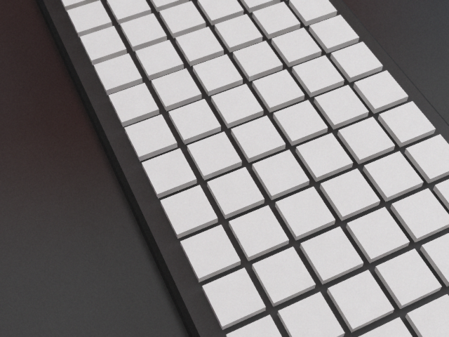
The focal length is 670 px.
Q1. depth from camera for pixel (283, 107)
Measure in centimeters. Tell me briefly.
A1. The estimated depth of pixel (283, 107) from the camera is 27.6 centimetres.

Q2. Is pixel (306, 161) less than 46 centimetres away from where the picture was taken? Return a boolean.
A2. True

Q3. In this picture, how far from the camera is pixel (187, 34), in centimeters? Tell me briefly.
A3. In camera coordinates, pixel (187, 34) has a depth of 29.7 centimetres.

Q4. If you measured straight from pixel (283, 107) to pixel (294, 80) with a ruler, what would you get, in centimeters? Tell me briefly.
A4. The distance separating pixel (283, 107) and pixel (294, 80) is roughly 1.6 centimetres.

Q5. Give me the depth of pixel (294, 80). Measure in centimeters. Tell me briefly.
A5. Seen from the camera, pixel (294, 80) lies at a depth of 28.5 centimetres.

